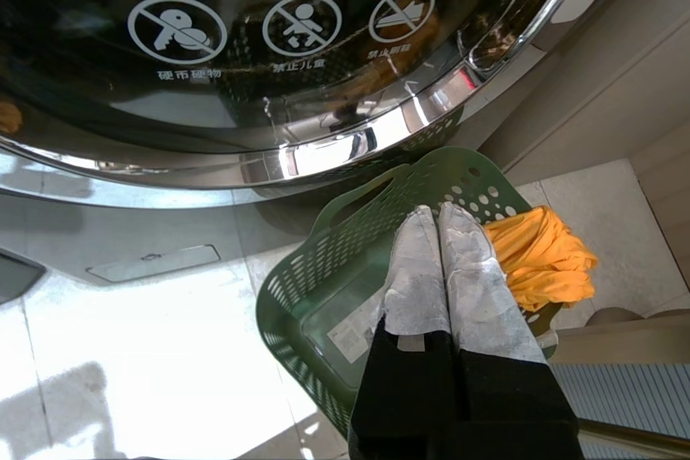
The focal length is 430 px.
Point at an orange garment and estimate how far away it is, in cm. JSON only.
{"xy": [540, 257], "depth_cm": 57.6}
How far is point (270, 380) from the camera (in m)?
0.71
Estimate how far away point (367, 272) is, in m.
0.84
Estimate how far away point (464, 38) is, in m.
0.39
